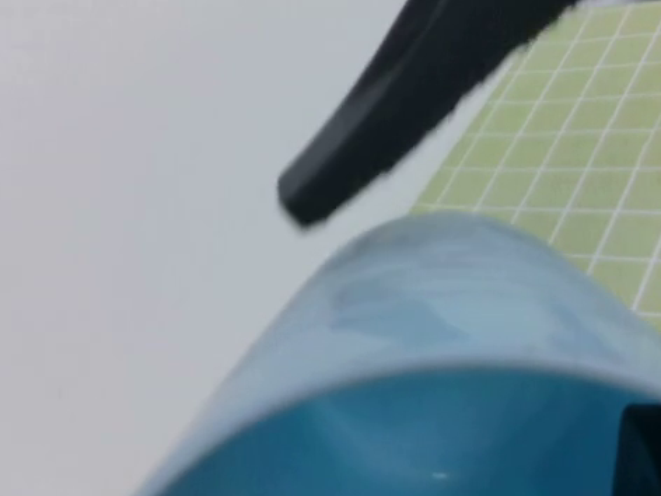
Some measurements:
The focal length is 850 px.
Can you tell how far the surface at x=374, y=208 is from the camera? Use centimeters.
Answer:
Approximately 76.1 centimeters.
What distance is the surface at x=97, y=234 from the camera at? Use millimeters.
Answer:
Roughly 535 millimeters.
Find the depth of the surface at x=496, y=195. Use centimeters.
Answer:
The depth is 75.1 centimeters.
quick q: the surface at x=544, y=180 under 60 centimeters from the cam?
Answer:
No
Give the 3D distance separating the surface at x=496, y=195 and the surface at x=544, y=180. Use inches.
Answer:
Close to 1.7 inches.
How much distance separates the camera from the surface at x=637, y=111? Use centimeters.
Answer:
The surface at x=637, y=111 sits about 76.0 centimeters away.
